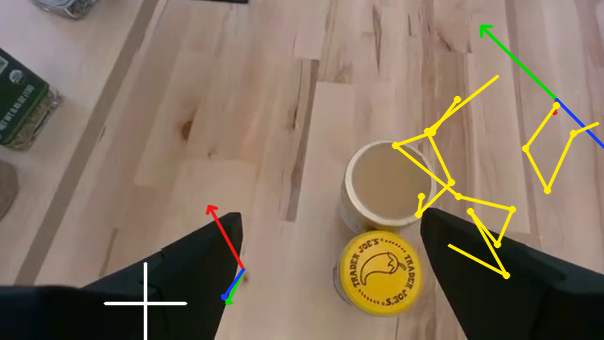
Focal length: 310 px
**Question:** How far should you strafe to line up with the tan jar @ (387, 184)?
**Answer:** The off-center distance of the tan jar @ (387, 184) from the gripper centerline is 4.3 cm right.

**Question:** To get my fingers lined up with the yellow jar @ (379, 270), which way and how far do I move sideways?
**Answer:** Lining my fingers up with the yellow jar @ (379, 270) takes a sideways move of 3.4 cm right.

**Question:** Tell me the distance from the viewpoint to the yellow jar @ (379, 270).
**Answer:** The yellow jar @ (379, 270) sits 17.8 cm from the camera.

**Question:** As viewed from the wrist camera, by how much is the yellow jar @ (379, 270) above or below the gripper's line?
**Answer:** Relative to where the jaws point in the wrist view, the yellow jar @ (379, 270) is 5.9 cm down.

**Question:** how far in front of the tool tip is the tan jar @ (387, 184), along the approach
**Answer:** The tan jar @ (387, 184) lies ahead of the gripper tips, along the gripper axis, by 8.6 cm.

